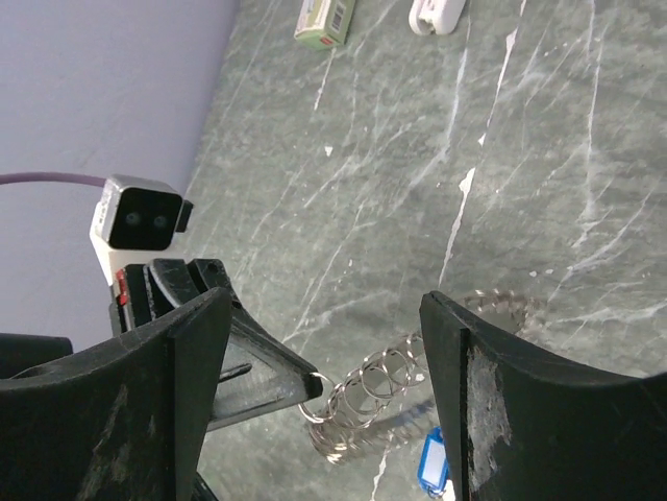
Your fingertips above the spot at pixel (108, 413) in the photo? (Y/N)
Y
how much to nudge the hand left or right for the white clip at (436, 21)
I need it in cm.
right: 9
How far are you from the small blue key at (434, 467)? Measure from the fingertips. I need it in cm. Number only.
23
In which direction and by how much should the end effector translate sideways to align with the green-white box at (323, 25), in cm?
left: 2
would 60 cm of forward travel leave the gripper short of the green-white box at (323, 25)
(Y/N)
N
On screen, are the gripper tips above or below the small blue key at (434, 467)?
above
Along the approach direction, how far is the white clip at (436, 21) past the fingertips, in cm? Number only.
30
